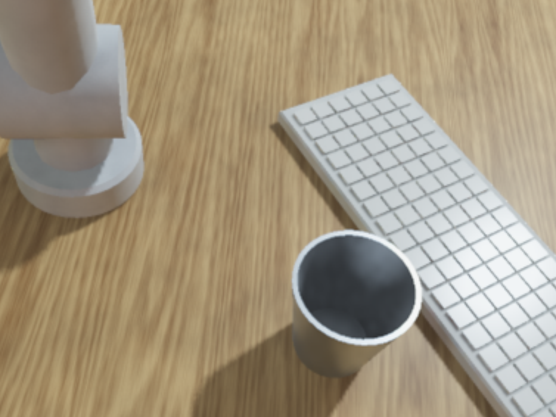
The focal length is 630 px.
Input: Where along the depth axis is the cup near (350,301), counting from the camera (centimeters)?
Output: 47.0
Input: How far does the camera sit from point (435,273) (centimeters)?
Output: 49.6
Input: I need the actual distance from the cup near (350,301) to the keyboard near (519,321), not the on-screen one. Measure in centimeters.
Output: 13.1
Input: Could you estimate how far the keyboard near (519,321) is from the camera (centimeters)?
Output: 47.8
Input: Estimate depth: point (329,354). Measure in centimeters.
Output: 40.4
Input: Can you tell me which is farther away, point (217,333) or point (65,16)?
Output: point (217,333)
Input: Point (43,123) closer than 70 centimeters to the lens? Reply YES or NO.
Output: YES
